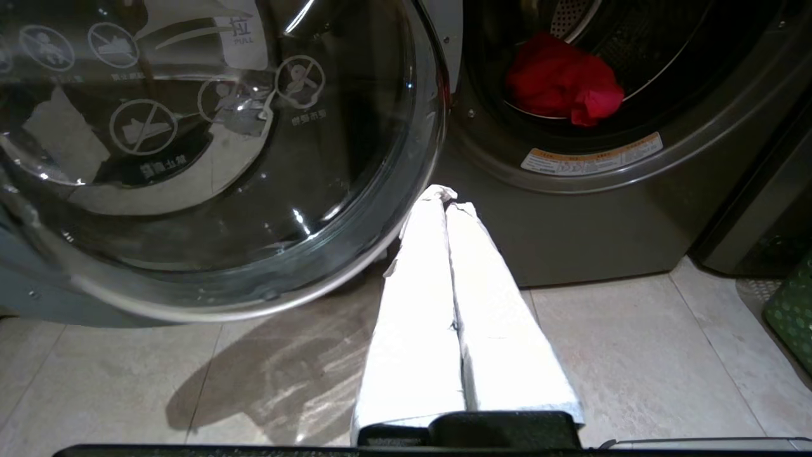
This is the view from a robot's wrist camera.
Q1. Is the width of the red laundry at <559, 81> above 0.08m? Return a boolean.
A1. True

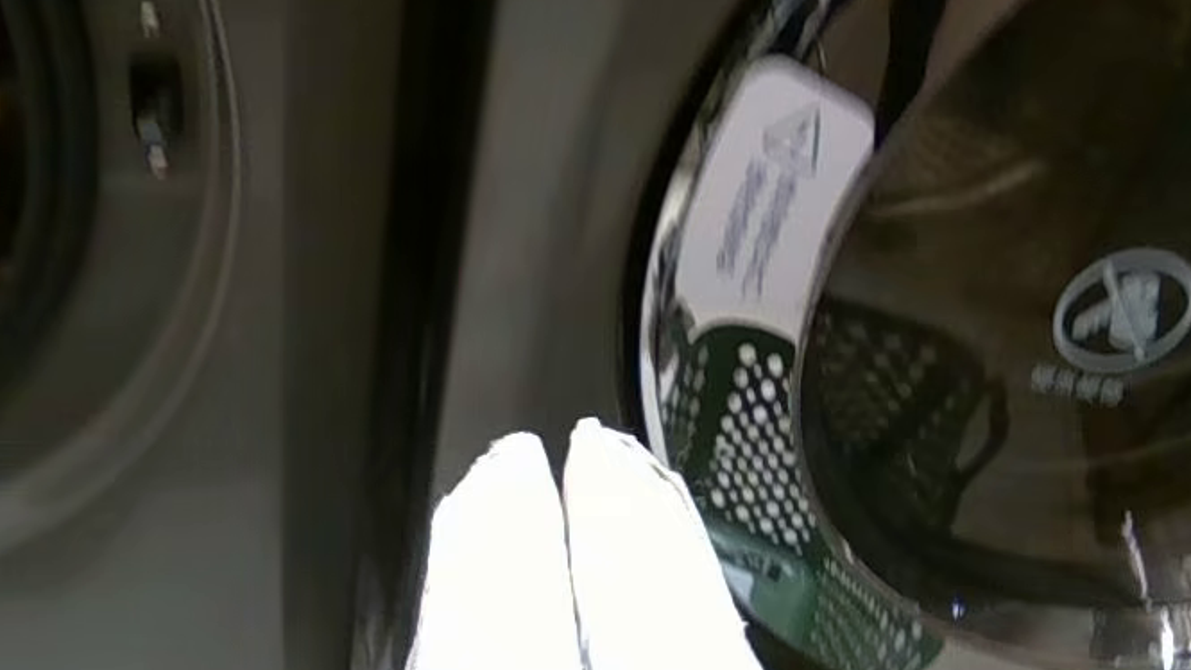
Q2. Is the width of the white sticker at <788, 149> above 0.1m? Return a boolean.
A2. False

